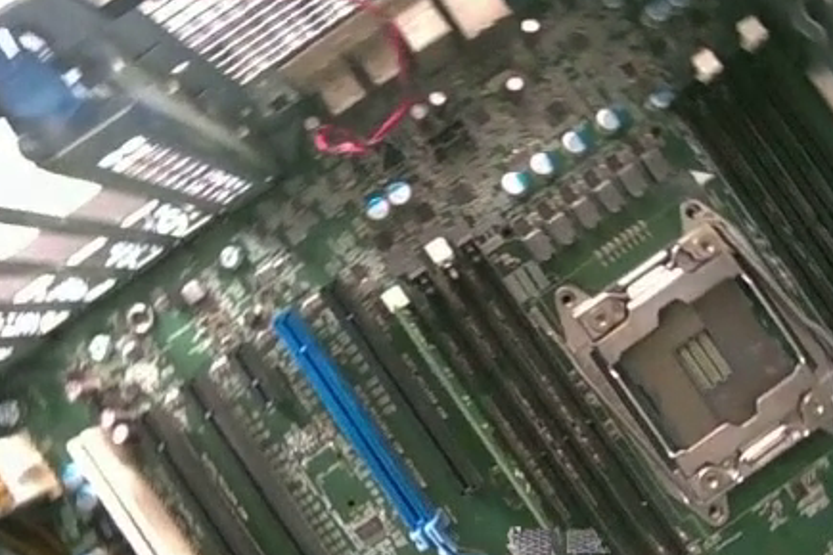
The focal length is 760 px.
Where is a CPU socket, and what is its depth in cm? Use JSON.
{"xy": [715, 370], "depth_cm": 27.7}
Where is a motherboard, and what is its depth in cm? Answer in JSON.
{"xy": [617, 305], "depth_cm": 27.6}
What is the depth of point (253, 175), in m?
0.260
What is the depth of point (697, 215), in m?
0.280
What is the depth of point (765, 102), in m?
0.282
